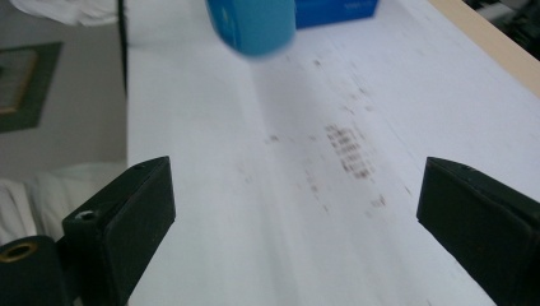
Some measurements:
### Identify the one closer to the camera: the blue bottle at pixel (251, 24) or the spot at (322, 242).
blue bottle at pixel (251, 24)

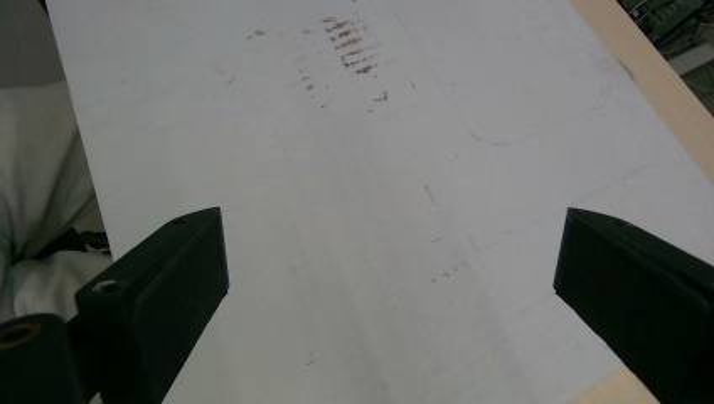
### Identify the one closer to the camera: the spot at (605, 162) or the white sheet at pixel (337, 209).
white sheet at pixel (337, 209)

